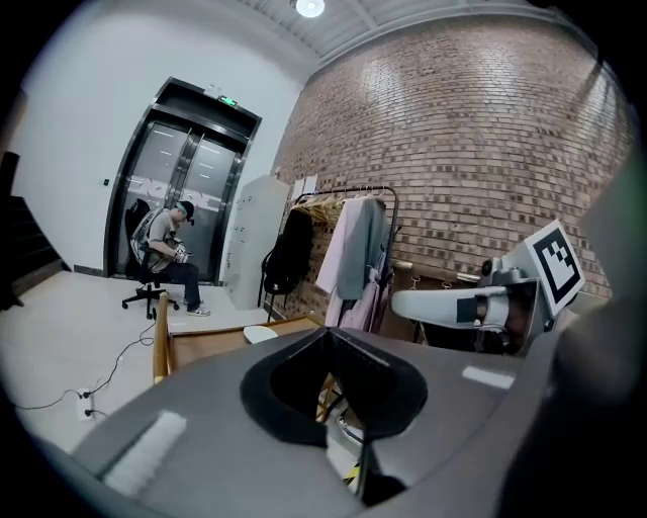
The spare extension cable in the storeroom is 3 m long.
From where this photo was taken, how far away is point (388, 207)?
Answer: About 1105 mm.
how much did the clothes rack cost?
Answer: can't tell from the photo
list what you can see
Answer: A clothes rack with garments, a seated person, glass double doors, a tall cabinet, a brick wall and a black-and-white marker.
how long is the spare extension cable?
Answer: 3 m
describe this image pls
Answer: A fisheye view of a room with a brick wall, hanging clothes and someone sitting by a set of dark-framed doors, with grey and black gripper parts up close.
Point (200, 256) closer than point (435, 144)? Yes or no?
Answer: No.
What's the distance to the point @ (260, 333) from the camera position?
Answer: About 526 mm.
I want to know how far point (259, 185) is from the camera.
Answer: About 1876 mm.
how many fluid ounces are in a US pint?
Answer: There are 16 US fluid ounces in a US pint.
